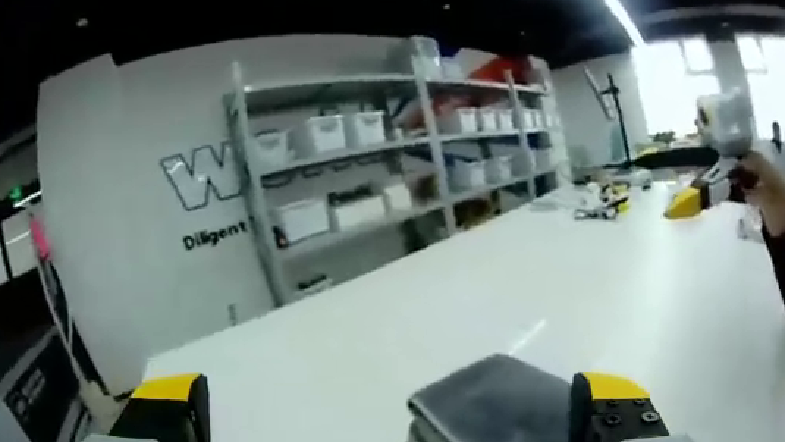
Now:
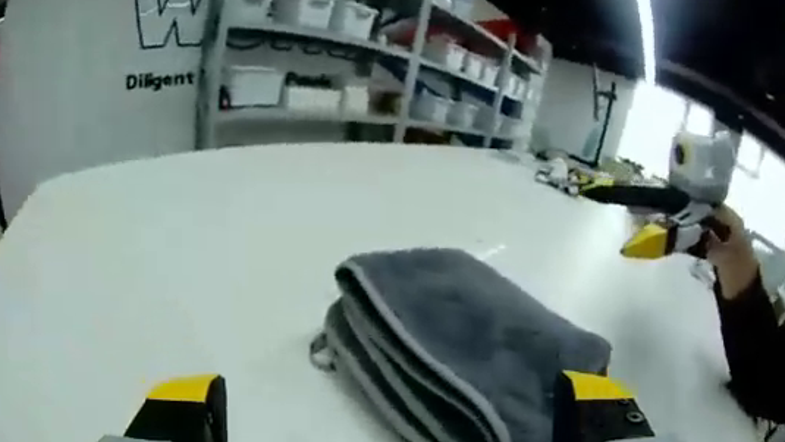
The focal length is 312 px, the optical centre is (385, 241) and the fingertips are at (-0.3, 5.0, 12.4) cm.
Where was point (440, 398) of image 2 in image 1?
out of view
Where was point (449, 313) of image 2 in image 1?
[480, 413]
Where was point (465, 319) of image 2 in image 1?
[490, 414]
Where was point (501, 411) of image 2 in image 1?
out of view
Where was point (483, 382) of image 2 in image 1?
out of view
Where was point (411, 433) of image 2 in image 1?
out of view
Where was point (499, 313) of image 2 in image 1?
[519, 400]
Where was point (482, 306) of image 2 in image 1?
[503, 400]
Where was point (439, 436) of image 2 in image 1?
out of view
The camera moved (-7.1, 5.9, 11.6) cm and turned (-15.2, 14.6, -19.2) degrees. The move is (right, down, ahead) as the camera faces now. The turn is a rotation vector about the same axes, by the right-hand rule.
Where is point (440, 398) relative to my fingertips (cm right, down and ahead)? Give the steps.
In image 1: out of view, so can't triangulate
Depth by eye ≈ 14.8 cm
Right of the camera ≈ 2.9 cm
Down from the camera ≈ 8.3 cm
Offset = (right, down, depth) - fingertips = (2.9, 8.3, 14.8) - (-0.3, 5.0, 12.4) = (3.2, 3.3, 2.4) cm
Would closing now pinch that exact spot? no
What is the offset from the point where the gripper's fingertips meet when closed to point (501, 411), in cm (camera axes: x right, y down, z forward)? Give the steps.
In image 1: out of view, so can't triangulate
Depth by eye ≈ 13.6 cm
Right of the camera ≈ 6.0 cm
Down from the camera ≈ 8.8 cm
Offset = (right, down, depth) - fingertips = (6.0, 8.8, 13.6) - (-0.3, 5.0, 12.4) = (6.3, 3.8, 1.2) cm
Would closing now pinch that exact spot? no
